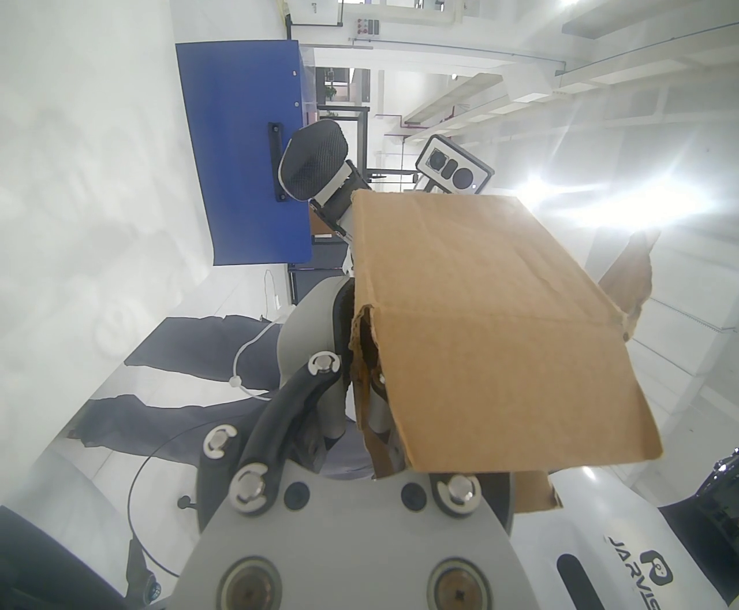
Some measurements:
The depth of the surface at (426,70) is 4.73 m.
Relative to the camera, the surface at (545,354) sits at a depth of 0.08 m.
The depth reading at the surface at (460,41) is 4.23 m.
